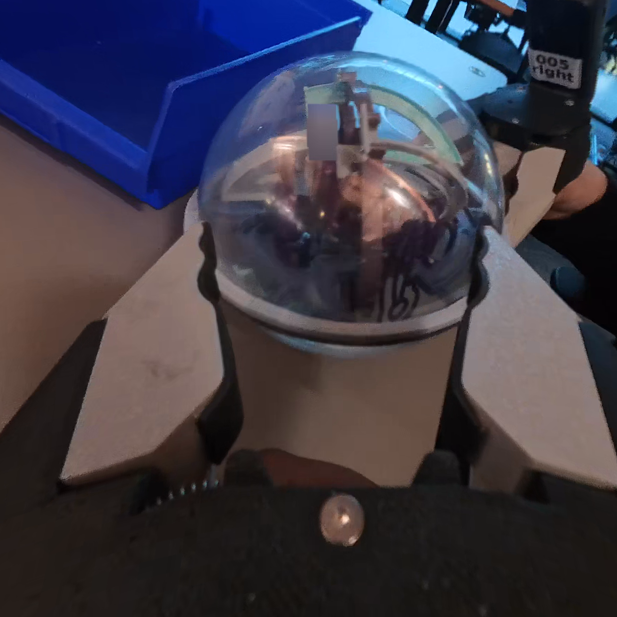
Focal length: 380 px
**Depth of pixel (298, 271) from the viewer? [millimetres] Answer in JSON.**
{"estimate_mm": 135}

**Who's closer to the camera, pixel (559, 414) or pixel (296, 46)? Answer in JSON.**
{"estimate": "pixel (559, 414)"}

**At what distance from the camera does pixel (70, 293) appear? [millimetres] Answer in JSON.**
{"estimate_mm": 225}

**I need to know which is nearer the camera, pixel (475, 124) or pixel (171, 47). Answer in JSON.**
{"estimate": "pixel (475, 124)"}

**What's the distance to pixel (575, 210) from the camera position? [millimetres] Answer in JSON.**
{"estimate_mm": 343}

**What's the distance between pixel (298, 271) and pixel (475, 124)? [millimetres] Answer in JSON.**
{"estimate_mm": 100}

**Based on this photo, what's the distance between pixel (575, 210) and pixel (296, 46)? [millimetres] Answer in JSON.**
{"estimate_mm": 305}

